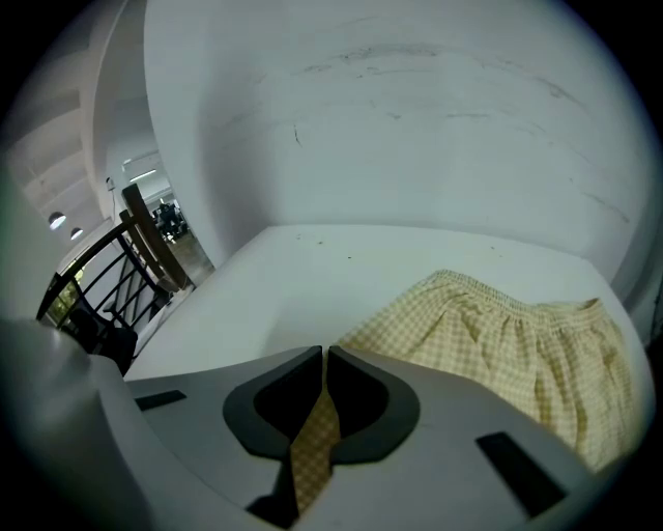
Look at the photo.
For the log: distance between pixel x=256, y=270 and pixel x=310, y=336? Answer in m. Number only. 0.141
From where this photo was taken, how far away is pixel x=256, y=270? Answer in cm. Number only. 22.4
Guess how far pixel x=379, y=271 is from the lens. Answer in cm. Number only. 18.7
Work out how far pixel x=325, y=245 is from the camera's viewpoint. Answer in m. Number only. 0.247
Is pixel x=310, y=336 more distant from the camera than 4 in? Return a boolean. True
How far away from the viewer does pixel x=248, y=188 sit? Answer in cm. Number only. 30.7
